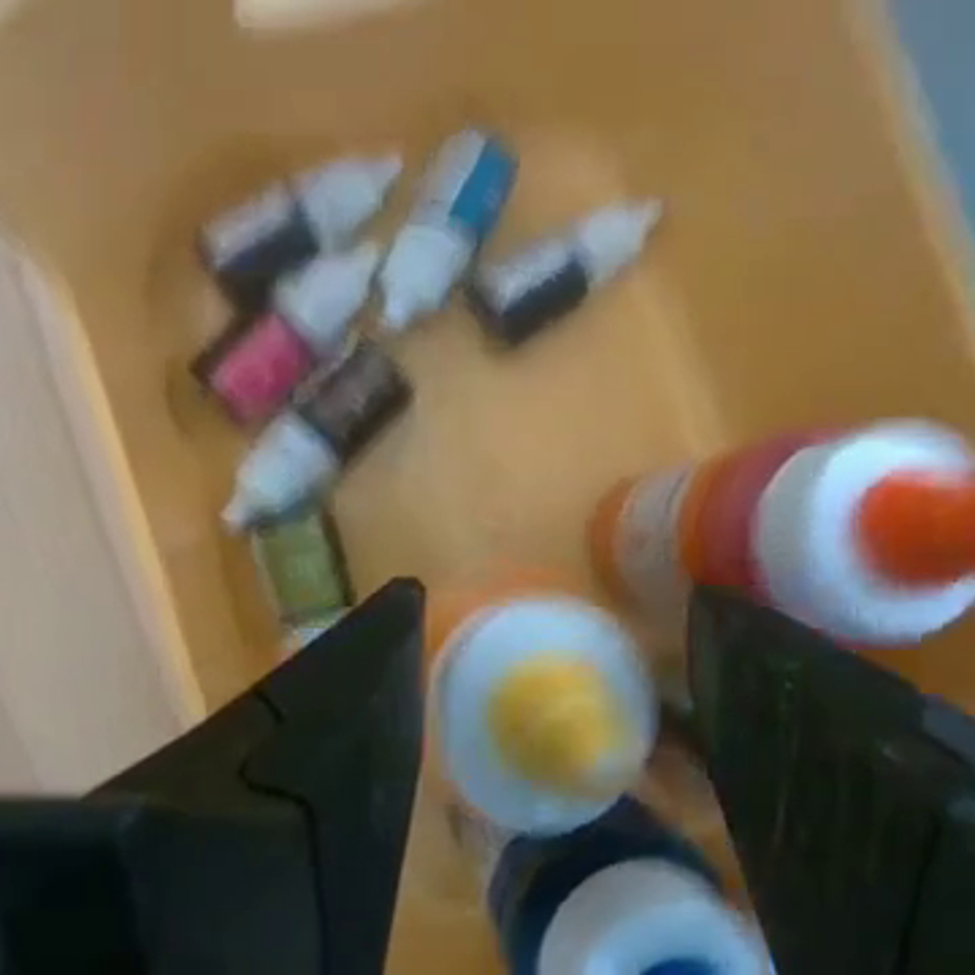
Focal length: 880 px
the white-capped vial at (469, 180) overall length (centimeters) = 5.0
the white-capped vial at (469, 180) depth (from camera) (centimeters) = 19.7
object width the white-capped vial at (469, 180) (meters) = 0.016
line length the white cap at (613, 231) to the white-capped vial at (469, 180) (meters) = 0.035
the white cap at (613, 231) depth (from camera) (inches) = 7.9
